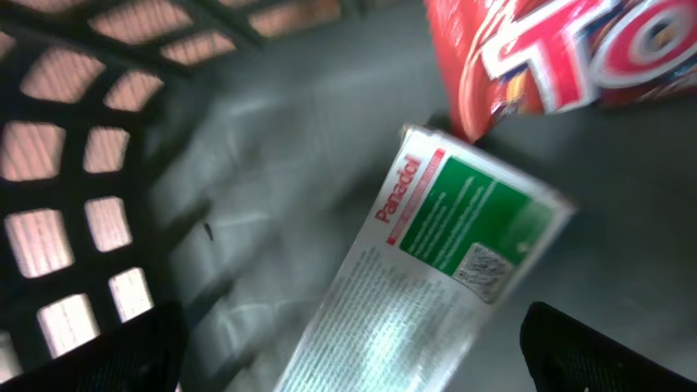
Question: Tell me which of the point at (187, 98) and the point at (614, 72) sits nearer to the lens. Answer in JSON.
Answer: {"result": "point at (614, 72)"}

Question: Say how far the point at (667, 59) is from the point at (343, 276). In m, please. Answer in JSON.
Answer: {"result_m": 0.113}

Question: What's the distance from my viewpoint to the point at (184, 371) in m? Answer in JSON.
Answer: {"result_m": 0.154}

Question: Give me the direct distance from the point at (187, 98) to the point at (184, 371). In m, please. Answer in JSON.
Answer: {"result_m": 0.117}

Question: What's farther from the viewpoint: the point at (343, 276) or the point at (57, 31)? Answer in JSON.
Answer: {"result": "point at (343, 276)"}

